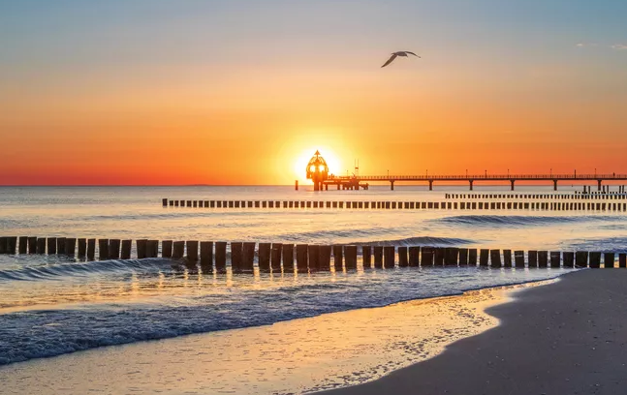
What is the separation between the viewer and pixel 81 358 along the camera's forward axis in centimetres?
939

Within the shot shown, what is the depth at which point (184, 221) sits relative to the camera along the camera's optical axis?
58373mm

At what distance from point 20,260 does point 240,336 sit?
17.9 m

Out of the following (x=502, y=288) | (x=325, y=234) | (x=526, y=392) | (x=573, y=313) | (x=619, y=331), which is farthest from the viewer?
(x=325, y=234)

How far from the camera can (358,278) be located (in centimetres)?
1932

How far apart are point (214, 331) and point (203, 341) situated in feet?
2.59

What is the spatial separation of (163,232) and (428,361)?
121ft

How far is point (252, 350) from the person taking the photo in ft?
32.0

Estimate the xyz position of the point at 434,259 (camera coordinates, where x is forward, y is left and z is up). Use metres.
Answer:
(22.64, -3.73, -1.93)

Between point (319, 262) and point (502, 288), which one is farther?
point (319, 262)

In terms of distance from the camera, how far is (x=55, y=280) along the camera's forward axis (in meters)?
18.6

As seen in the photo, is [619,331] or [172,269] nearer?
[619,331]

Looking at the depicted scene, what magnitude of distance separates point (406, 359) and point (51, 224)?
49.8 meters

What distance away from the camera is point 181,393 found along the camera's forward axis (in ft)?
24.9

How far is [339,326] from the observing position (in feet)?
38.2

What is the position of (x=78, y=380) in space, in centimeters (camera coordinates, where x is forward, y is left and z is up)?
(819, 263, -205)

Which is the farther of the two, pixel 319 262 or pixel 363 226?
pixel 363 226

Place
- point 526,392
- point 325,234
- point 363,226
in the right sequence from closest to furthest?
point 526,392 → point 325,234 → point 363,226

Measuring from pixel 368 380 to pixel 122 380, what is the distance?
2.73 meters

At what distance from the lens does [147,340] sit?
1062 centimetres

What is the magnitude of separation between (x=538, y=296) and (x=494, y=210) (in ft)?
216

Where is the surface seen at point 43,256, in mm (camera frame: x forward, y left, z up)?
(27794, 10239, -2221)

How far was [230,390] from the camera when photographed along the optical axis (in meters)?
7.70
